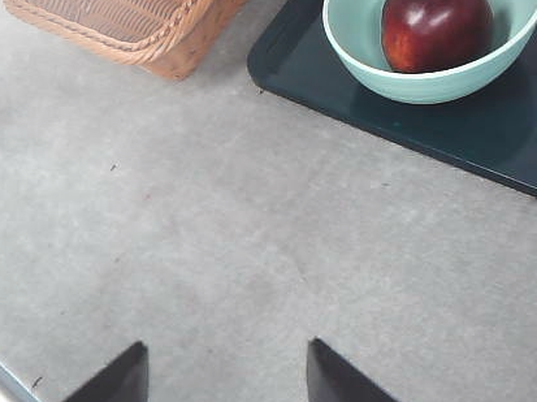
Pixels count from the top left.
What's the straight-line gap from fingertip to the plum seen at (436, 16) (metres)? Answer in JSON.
{"estimate_m": 0.272}
